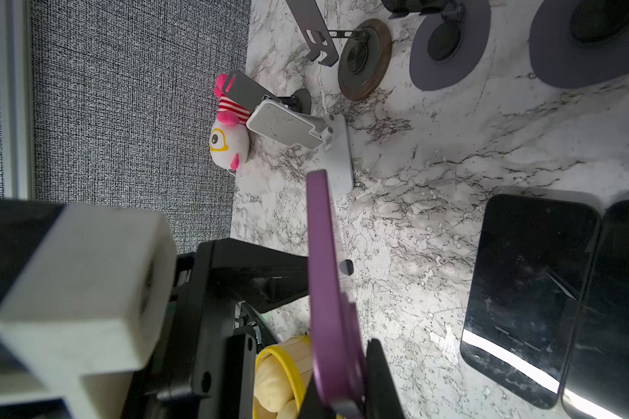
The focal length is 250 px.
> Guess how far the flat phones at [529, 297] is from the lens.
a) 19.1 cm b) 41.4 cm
a) 19.1 cm
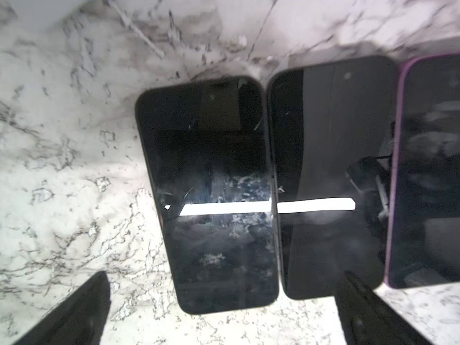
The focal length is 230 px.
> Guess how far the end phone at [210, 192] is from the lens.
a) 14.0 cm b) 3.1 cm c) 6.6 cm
a) 14.0 cm
